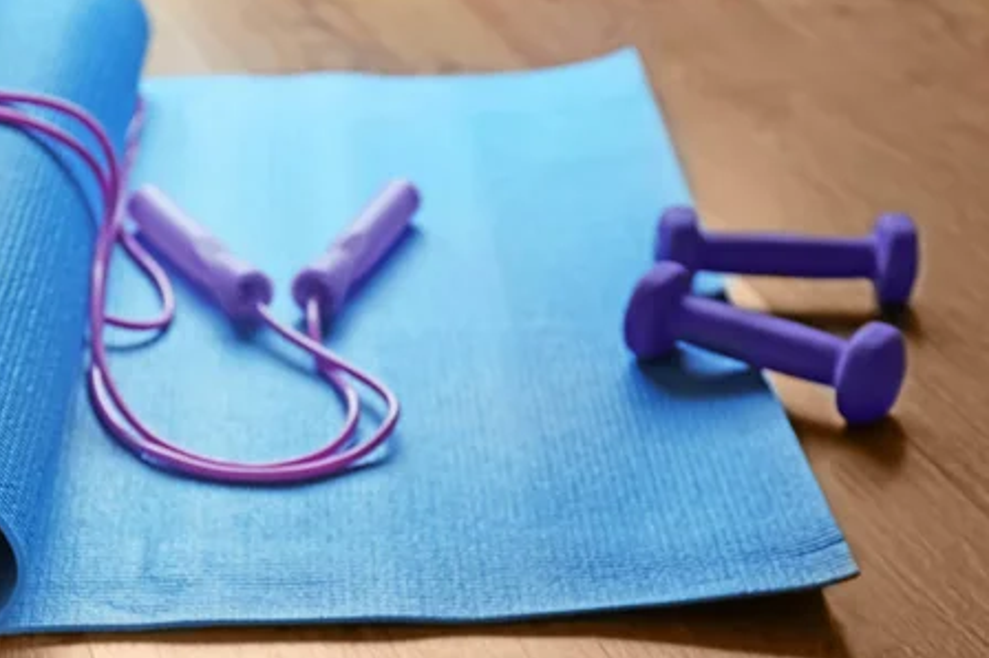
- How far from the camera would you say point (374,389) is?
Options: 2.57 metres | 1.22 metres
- 1.22 metres
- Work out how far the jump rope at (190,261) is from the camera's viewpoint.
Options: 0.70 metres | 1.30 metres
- 1.30 metres
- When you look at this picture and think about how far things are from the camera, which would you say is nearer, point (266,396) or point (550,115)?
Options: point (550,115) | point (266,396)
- point (266,396)
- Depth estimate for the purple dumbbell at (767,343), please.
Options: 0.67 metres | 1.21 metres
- 1.21 metres
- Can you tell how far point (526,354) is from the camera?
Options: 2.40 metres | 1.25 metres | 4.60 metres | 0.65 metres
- 1.25 metres
